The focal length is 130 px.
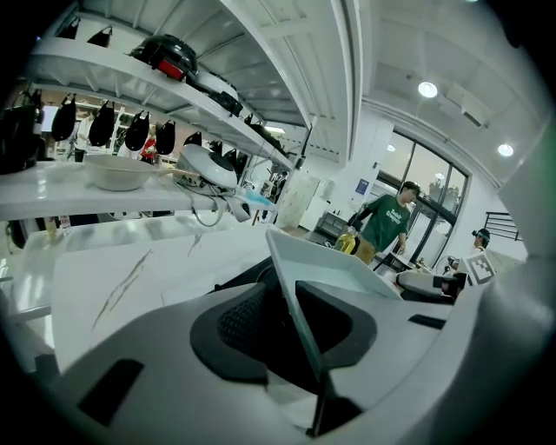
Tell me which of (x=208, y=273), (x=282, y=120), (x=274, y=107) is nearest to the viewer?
(x=208, y=273)

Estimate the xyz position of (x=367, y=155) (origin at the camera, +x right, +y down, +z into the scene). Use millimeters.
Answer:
(2646, -1987, 3284)

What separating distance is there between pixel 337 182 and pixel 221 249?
13.431 feet

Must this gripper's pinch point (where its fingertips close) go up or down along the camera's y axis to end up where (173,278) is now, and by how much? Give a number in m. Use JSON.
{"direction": "down", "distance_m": 0.039}

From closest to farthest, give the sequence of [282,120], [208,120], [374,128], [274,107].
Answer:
[208,120] → [274,107] → [282,120] → [374,128]

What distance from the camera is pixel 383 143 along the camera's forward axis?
3038 mm

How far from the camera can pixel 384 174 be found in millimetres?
3310

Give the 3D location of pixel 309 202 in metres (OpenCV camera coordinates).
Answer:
(0.896, -0.556, 3.770)

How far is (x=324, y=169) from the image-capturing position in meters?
3.791

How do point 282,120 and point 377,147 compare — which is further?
point 377,147

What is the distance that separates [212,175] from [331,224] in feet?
11.959

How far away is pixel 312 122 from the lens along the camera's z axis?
1.067 m

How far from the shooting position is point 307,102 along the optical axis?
72.23 inches

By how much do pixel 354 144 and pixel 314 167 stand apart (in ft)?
4.672

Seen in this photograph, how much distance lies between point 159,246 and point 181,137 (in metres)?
4.367

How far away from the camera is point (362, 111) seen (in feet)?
10.133

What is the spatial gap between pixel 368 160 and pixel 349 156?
24.57 inches

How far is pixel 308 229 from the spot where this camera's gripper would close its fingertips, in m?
3.845

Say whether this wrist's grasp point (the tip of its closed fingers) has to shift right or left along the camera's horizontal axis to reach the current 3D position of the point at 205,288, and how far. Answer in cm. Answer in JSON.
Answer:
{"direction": "left", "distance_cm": 12.7}

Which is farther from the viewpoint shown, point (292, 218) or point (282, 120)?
point (292, 218)

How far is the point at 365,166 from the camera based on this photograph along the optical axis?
3350 mm

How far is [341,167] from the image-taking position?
3.615 m

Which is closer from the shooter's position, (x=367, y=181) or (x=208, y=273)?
(x=208, y=273)

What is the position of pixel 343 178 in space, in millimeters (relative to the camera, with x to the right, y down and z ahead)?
(1942, -1280, 3631)

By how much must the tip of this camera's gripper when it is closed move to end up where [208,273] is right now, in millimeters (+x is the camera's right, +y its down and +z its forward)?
(-137, 42, 103)

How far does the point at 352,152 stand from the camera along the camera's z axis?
306.7 centimetres

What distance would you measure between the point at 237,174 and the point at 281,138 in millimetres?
3475
